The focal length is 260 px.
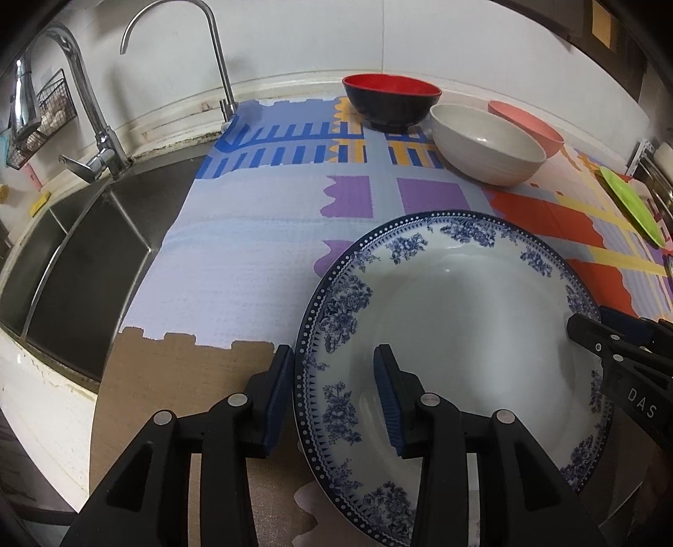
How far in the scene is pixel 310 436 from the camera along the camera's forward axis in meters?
0.090

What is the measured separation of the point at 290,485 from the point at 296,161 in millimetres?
256

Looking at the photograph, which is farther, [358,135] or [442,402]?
[358,135]

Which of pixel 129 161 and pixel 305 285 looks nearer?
pixel 305 285

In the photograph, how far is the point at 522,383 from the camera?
109mm

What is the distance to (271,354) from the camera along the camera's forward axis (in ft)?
0.422

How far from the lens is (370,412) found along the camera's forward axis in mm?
100

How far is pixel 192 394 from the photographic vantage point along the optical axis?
116 mm

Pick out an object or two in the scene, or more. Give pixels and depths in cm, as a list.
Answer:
- plate (463, 337): 12.4 cm
- mat (236, 261): 16.5 cm

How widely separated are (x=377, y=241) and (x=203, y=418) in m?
0.123

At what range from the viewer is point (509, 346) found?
0.397 ft

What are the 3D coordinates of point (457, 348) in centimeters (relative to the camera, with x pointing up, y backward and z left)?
(-3.2, -12.1, -6.5)

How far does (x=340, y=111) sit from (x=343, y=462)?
38.2 cm

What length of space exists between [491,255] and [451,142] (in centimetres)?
10.7

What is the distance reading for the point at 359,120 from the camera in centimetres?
28.9

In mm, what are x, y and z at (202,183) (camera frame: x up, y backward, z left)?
(107, -230, 136)

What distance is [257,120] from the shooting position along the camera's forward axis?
30.1 centimetres

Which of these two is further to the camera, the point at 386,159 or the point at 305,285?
the point at 386,159
